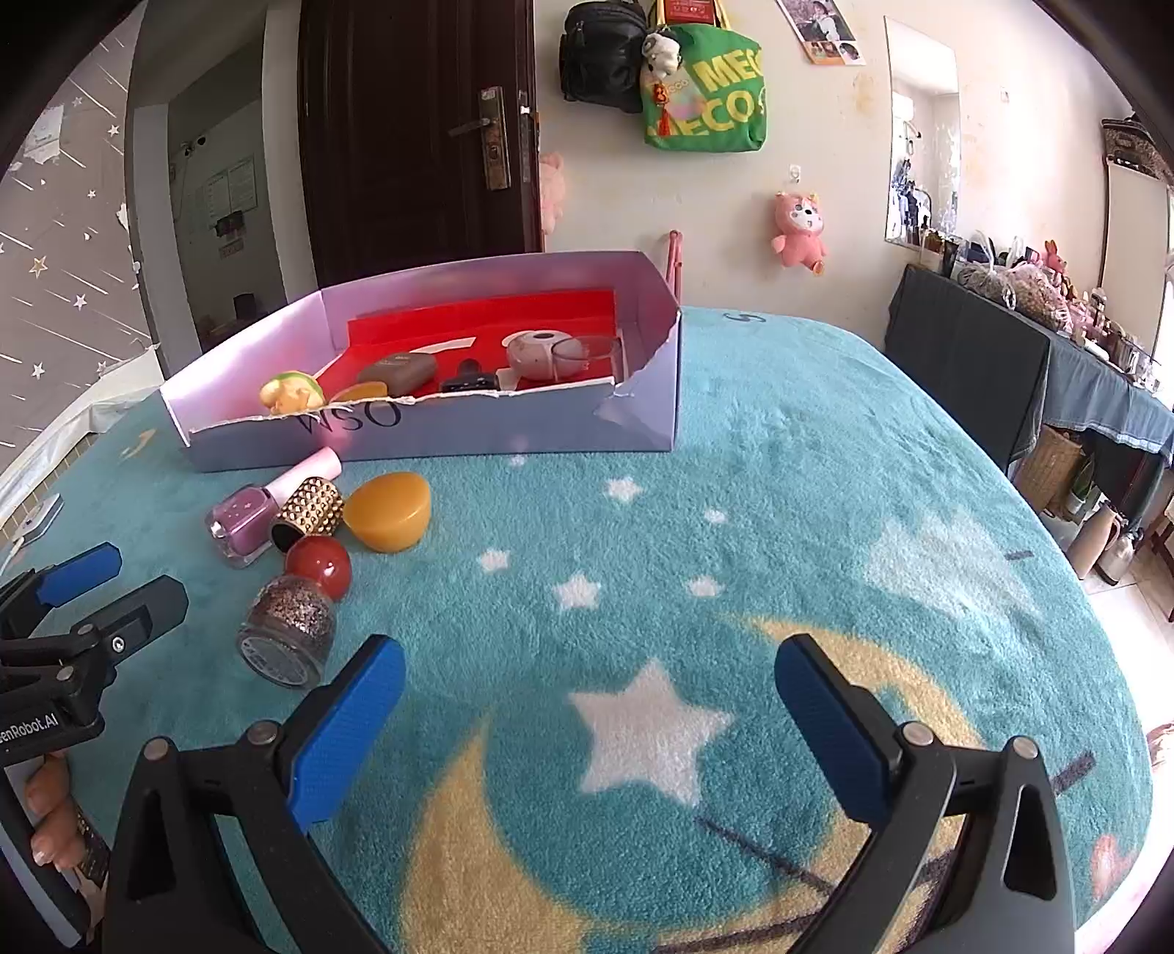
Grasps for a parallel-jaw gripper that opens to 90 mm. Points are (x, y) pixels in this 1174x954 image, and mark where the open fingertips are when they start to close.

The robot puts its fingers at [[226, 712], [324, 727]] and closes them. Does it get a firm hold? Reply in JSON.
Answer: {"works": false, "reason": "misses"}

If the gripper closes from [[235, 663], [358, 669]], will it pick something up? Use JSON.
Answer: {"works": true}

